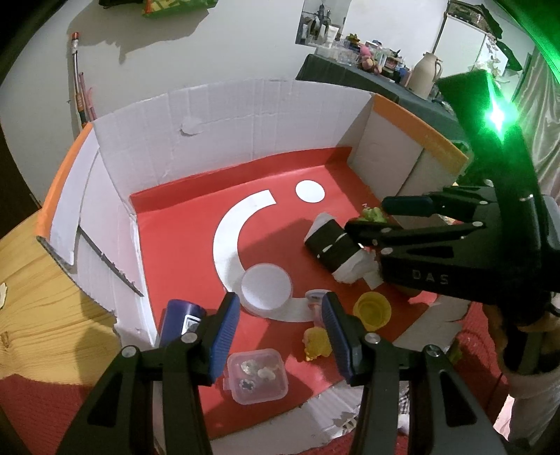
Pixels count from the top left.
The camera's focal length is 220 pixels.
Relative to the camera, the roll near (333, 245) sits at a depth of 16.8 centimetres.
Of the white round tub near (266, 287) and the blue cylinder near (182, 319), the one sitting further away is the white round tub.
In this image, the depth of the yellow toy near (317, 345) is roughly 12.1 centimetres.
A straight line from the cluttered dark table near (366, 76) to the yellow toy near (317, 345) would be 103.7 centimetres long.
